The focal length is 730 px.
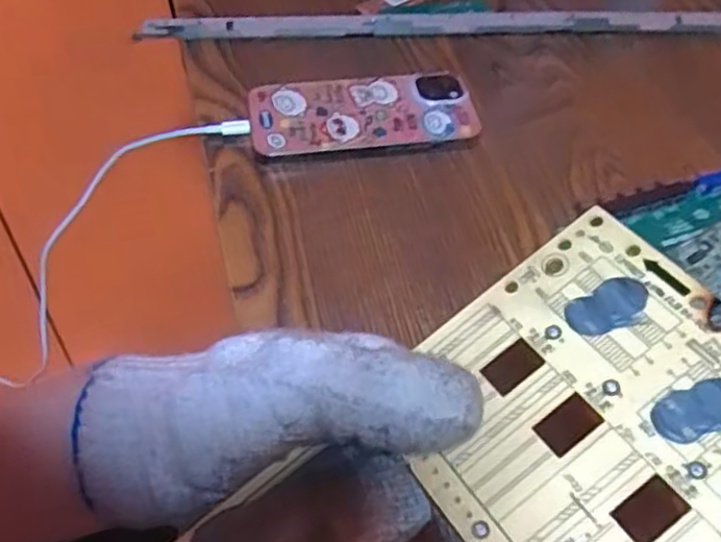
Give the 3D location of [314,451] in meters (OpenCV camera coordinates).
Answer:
(-0.014, 0.055, 0.220)

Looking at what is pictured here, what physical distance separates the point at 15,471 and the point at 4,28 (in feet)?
1.733

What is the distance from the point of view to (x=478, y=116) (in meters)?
0.468

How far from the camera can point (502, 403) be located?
20.7 centimetres

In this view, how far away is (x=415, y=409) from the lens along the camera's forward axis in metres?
0.195

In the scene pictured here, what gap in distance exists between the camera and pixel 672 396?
0.636 ft

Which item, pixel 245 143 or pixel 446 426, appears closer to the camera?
pixel 446 426

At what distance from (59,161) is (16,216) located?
12.4 centimetres

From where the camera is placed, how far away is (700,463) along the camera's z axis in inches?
7.22

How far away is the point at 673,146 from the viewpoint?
467 mm

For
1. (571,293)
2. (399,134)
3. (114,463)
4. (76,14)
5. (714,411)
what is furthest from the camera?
(76,14)

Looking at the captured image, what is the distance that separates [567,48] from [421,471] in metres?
0.414

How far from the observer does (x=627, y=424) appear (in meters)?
0.194

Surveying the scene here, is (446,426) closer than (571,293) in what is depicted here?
Yes

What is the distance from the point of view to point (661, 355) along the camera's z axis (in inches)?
7.88

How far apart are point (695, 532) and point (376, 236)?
25.8 cm

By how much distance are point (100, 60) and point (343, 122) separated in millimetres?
369

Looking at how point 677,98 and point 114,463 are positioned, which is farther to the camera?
point 677,98

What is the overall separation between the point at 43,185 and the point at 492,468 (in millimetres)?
820

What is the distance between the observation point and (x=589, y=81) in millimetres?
511

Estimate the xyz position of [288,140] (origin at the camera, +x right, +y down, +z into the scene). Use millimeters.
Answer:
(-45, -81, 452)

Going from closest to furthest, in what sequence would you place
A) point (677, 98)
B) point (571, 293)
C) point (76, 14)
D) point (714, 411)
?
point (714, 411)
point (571, 293)
point (677, 98)
point (76, 14)

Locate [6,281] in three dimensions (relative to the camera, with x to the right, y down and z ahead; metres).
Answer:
(-0.480, 0.015, 0.990)
